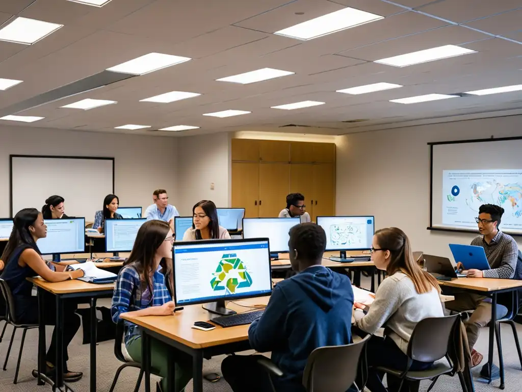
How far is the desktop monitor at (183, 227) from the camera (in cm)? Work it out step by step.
Endpoints: (180, 216), (180, 241)
Actual size ≈ 29.6 cm
Size in pixels = 241 − 216 = 25 px
Focal length ≈ 540 px
Distance from the camera = focal length × actual size / size in pixels = 540 × 29.6 / 25 = 639.4 cm
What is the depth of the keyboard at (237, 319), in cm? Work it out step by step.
Endpoints: (210, 321), (264, 311)
Actual size ≈ 29.5 cm
Size in pixels = √((264 − 210)² + (321 − 311)²) = 55 px
Distance from the camera = focal length × actual size / size in pixels = 540 × 29.5 / 55 = 289.6 cm
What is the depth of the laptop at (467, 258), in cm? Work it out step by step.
Endpoints: (449, 244), (490, 268)
Actual size ≈ 41.3 cm
Size in pixels = √((490 − 449)² + (268 − 244)²) = 48 px
Distance from the camera = focal length × actual size / size in pixels = 540 × 41.3 / 48 = 464.6 cm
